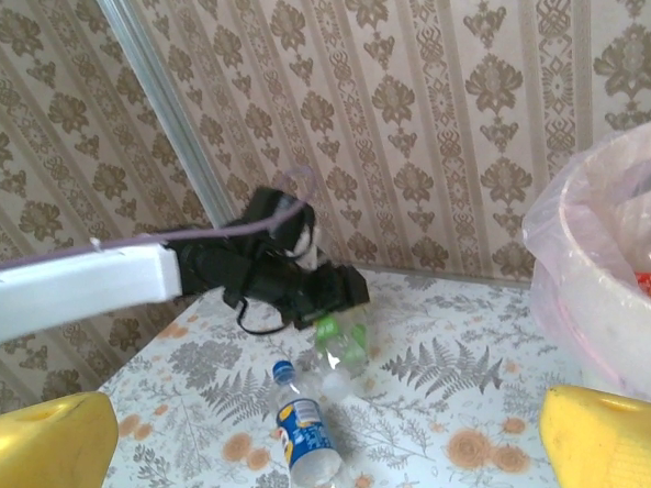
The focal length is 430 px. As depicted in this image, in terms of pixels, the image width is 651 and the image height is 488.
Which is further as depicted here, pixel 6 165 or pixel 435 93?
pixel 6 165

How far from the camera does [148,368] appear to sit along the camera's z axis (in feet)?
2.499

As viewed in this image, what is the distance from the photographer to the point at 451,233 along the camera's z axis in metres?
0.695

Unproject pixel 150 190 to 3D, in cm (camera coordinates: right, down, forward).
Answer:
(-36.2, -11.0, 88.3)

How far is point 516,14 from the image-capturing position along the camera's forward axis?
47.2 cm

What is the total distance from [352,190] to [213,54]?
345 mm

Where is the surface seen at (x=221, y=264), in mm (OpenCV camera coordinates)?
(-103, 20, 424)

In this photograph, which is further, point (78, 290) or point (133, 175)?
point (133, 175)

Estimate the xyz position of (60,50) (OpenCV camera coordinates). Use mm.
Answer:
(-461, -338, 737)

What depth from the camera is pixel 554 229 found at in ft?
0.821

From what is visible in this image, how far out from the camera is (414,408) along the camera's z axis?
0.523 meters

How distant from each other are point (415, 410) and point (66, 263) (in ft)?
1.350

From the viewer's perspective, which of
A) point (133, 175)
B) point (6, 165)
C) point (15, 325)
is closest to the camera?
point (15, 325)

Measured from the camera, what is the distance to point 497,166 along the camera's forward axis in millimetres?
586

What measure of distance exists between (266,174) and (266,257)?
436mm

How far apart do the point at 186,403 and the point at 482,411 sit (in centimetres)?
43.4

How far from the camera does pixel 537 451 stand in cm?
43.5

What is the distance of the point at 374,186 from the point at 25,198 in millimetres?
588

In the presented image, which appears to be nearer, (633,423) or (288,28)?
(633,423)

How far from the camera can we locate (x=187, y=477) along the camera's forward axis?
0.542m

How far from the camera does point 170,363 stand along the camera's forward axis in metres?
0.757

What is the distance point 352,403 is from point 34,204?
62.0 centimetres

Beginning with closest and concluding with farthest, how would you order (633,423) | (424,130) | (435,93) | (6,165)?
1. (633,423)
2. (435,93)
3. (424,130)
4. (6,165)
